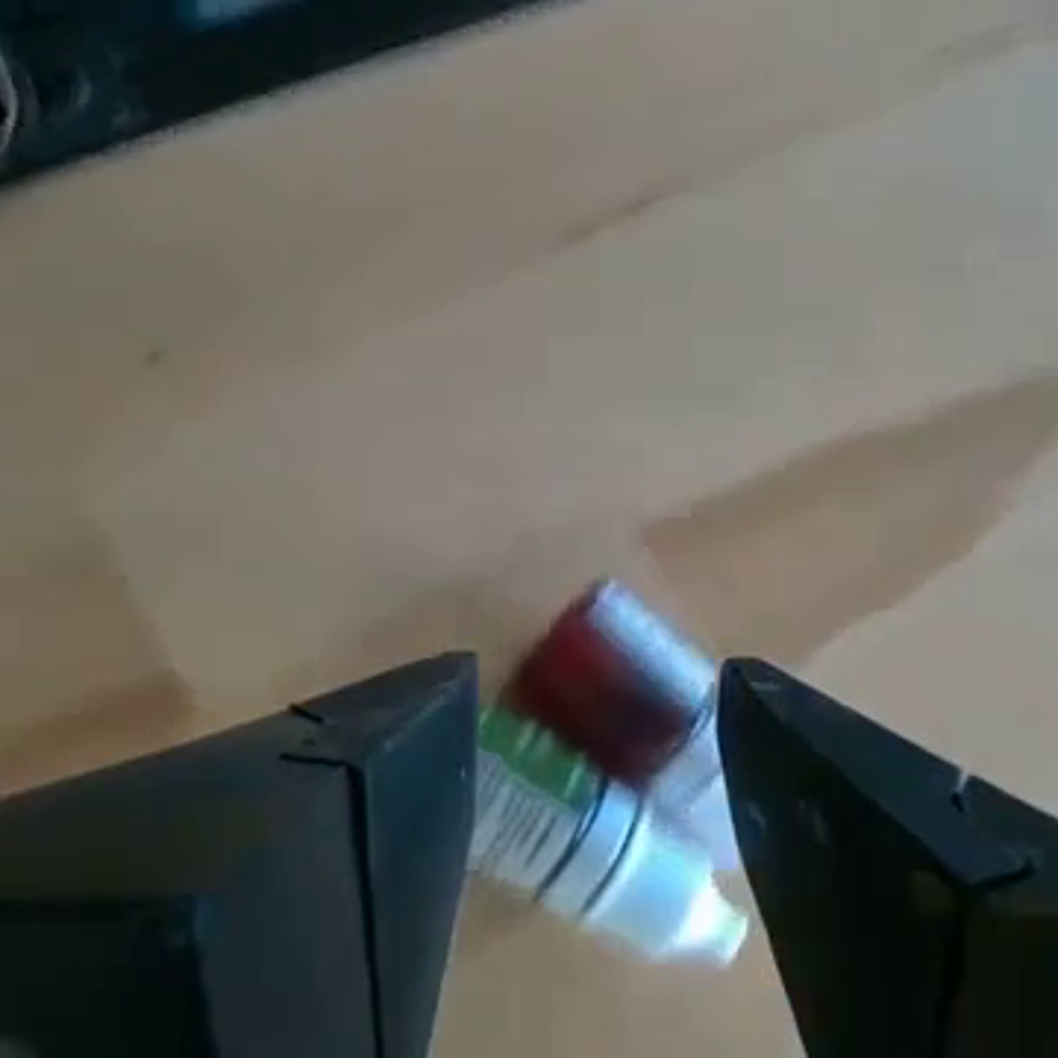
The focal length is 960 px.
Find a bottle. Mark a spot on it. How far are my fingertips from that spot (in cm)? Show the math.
Where the fingertips would meet: at (613, 691), depth ≈ 10.9 cm
Bottle: at (571, 841), depth ≈ 11.9 cm
Forward = object depth − fingertip depth = 11.9 − 10.9 = 1.0 cm
Right of the fingertips ≈ -0.4 cm
Down from the fingertips ≈ 2.1 cm
Total distance = √(forward² + right² + down²) = √(1.0² + (-0.4)² + 2.1²) = 2.4 cm
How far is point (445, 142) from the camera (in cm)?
17.9
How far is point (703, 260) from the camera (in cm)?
18.0
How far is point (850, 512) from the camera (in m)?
0.165
